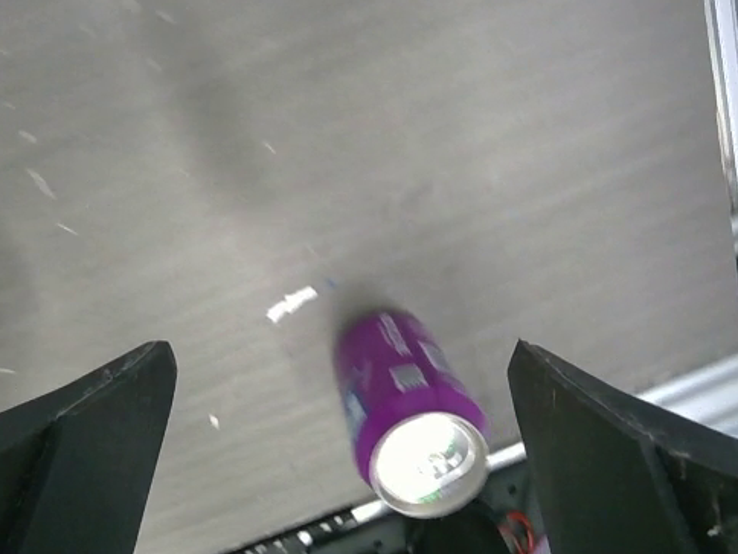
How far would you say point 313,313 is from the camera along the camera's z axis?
0.36m

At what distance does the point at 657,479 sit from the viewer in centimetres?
8.0

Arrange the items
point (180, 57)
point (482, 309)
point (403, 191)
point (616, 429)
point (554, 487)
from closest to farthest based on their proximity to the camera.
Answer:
point (616, 429) → point (554, 487) → point (180, 57) → point (403, 191) → point (482, 309)

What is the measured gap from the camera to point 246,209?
33.5cm

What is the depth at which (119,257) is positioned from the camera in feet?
1.09

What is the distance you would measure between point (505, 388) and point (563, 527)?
0.29 m

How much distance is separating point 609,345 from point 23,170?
14.55 inches

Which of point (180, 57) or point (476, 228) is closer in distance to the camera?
point (180, 57)

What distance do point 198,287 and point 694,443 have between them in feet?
0.98

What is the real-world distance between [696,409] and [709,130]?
195 millimetres

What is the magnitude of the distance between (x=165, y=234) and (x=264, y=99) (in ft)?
0.30

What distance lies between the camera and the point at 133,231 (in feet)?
1.08

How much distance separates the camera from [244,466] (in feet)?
1.26

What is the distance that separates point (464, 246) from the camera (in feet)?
1.19

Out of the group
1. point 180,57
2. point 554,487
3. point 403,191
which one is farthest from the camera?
point 403,191

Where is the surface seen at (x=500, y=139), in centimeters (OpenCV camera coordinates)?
(7.6, -7.9, 34.8)

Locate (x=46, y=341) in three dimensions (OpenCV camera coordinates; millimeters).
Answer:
(-187, 37, 339)

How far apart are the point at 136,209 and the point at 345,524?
0.25m

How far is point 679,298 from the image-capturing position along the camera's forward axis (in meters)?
0.40

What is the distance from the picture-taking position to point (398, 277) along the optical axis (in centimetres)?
36.3

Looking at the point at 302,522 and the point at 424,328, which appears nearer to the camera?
the point at 424,328

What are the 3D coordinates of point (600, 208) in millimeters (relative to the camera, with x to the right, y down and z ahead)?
(141, -42, 371)

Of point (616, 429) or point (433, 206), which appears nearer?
point (616, 429)
